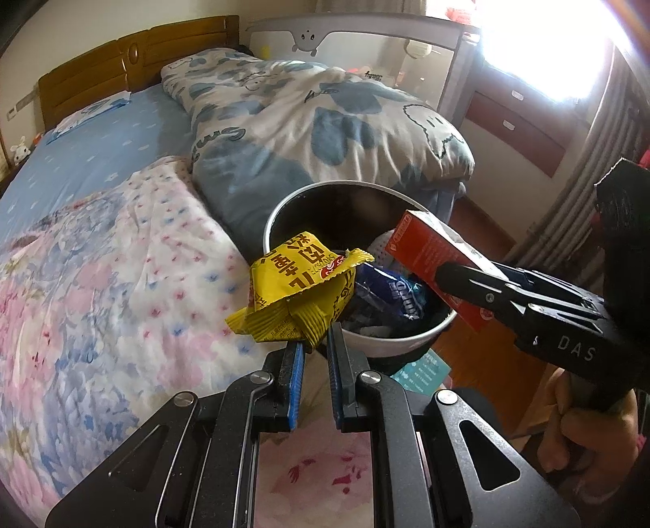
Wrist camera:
From this vantage point, how far off is pixel (x=476, y=310)? A rough figure will do. Say it as you would aloud. Answer: one hundred twenty-seven millimetres
For this image, is pixel (x=451, y=315) less than 270 millimetres away from the camera? Answer: yes
how far between pixel (x=141, y=271) and pixel (x=267, y=84)
A rough figure will do. Say it as you would aloud. Answer: seven hundred seventeen millimetres
Pixel (x=267, y=84) is how far from the camera? A rough figure will do. Say it as you would aloud. Answer: six hundred twenty-nine millimetres
What's the distance to pixel (x=189, y=278) from the camera position? A rough figure will do. Say it as you would aloud. Answer: two hundred four millimetres
Say the depth of pixel (x=352, y=326). A rough figure will do. Say it as you would aloud. Answer: two hundred fifty-four millimetres
what depth is pixel (x=342, y=406) at
A rough figure will do. Say it as you would aloud. Answer: seventy millimetres
Give me the depth of pixel (x=141, y=271). A rough figure will do. Say it as you would aloud. Answer: two hundred four millimetres
